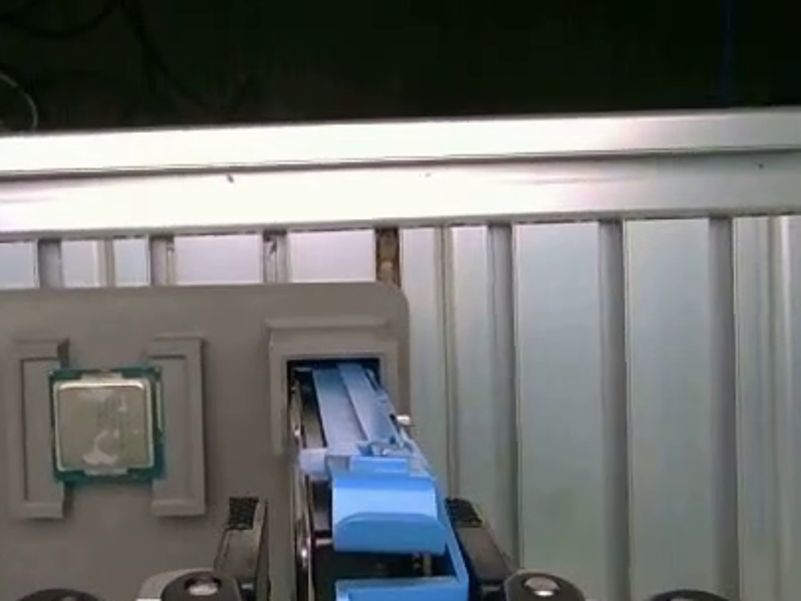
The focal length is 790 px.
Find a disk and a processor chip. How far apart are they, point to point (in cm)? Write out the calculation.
Disk: at (356, 428), depth: about 17.8 cm
Processor chip: at (105, 424), depth: about 25.7 cm
Offset across the image: about 8.0 cm
Depth offset = 25.7 - 17.8 = 7.9 cm
Straight-line distance = sqrt(offset across the image^2 + depth offset^2) = sqrt(8.0^2 + 7.9^2) = 11.2 cm
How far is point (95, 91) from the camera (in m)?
1.10
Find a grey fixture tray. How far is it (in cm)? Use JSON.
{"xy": [210, 309], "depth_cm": 27.0}
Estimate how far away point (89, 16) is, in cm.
109.8
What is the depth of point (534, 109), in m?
1.11
